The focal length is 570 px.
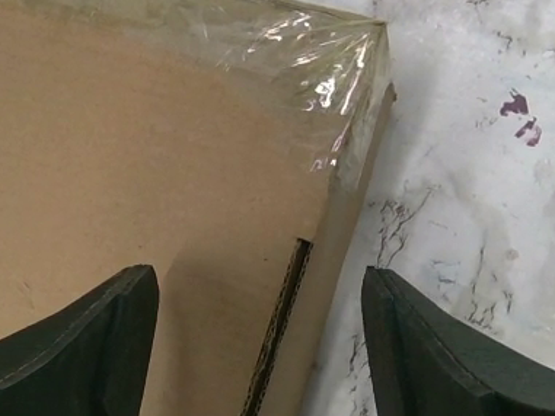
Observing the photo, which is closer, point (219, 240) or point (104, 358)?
point (104, 358)

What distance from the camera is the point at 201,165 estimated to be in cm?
16.5

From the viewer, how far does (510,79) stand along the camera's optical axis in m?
0.208

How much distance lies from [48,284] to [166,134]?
0.189 feet

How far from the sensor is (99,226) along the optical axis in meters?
0.170

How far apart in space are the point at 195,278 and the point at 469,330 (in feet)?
0.274

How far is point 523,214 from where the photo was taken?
0.661 feet

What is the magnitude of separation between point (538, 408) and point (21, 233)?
0.519 feet

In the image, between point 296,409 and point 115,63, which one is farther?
point 296,409

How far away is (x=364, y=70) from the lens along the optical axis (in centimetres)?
15.6

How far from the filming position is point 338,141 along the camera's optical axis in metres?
0.156

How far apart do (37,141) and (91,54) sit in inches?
1.26

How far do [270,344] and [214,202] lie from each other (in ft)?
0.138

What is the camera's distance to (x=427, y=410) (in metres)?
0.088

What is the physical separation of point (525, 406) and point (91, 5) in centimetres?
17.0

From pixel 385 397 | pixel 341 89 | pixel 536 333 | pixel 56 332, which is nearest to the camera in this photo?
pixel 56 332

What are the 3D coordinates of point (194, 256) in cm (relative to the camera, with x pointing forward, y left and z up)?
(16.2, 2.3, -1.4)

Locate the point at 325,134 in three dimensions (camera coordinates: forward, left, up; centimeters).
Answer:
(15.7, -1.3, 2.0)

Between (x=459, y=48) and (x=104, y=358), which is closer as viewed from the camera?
(x=104, y=358)

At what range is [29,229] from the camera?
175mm

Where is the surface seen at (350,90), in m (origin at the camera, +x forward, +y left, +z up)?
(0.157, -0.020, 0.032)

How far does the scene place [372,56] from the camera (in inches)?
6.15

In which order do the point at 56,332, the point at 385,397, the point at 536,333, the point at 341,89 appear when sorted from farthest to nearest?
the point at 536,333
the point at 341,89
the point at 385,397
the point at 56,332
